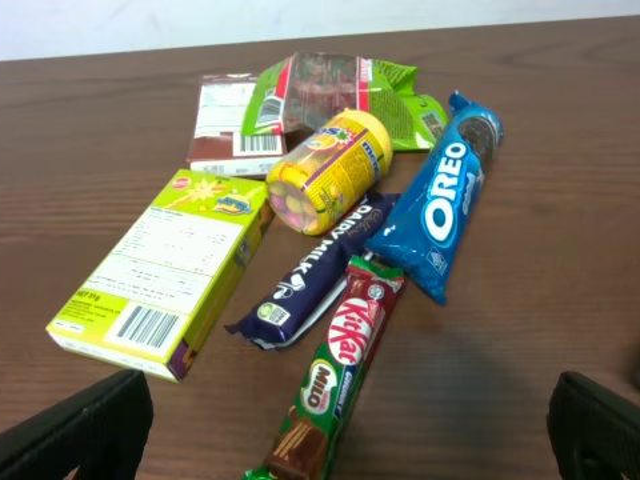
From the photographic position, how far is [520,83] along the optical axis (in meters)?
0.431

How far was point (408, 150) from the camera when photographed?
0.359 m

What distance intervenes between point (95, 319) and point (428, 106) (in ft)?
1.011

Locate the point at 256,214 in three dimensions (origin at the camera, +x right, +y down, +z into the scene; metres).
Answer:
(-0.043, -0.018, 0.302)

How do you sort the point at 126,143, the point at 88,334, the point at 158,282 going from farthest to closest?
the point at 126,143 → the point at 158,282 → the point at 88,334

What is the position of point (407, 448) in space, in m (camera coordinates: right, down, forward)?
(0.042, 0.101, 0.206)

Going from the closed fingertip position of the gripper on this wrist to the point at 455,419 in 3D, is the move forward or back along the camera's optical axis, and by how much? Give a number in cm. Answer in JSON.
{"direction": "forward", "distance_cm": 11.8}

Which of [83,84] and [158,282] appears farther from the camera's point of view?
[83,84]

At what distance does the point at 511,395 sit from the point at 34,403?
259 millimetres

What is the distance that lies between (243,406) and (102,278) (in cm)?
11.6

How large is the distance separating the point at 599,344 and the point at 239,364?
0.661ft

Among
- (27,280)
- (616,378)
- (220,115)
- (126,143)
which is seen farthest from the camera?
(126,143)

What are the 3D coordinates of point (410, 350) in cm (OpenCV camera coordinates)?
(5.1, 6.2, 24.2)

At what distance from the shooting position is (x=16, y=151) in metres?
0.438

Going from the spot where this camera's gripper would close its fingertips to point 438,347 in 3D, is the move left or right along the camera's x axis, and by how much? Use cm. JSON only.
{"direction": "right", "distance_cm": 6.2}

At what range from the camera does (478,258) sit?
28.1 centimetres

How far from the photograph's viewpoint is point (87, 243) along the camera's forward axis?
1.094 ft

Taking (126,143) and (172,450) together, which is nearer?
(172,450)

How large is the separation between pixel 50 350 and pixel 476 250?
27.6 cm

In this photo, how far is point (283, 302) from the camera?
0.245 metres

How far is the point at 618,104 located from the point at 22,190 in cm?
54.6

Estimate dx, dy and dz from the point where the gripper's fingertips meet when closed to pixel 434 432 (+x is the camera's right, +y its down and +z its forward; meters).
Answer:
(0.051, 0.061, 0.115)

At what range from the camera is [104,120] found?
18.24 inches

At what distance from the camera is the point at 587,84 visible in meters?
0.417

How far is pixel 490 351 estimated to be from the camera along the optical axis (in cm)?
23.5

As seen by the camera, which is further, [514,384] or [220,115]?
[220,115]

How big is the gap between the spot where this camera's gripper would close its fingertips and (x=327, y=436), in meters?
0.117
